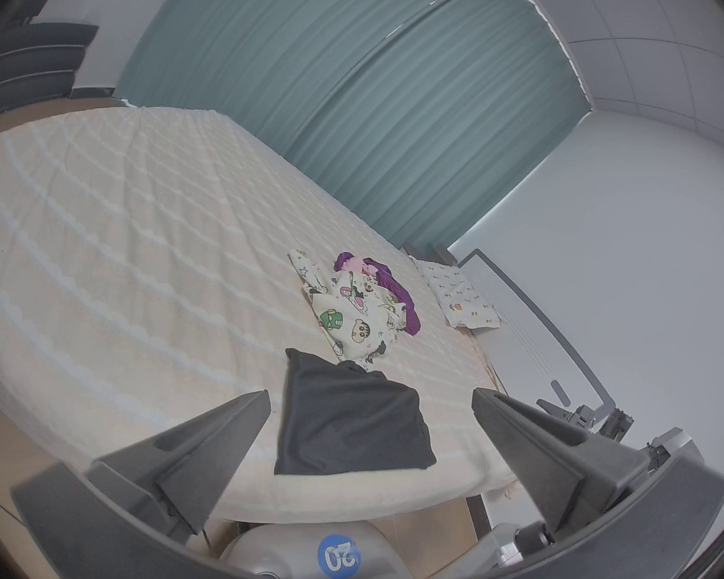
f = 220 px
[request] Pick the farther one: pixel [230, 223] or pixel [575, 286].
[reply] pixel [575, 286]
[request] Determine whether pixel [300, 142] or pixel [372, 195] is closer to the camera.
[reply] pixel [300, 142]
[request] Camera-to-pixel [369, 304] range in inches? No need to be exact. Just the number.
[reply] 20
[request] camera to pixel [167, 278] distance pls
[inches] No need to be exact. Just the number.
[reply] 10
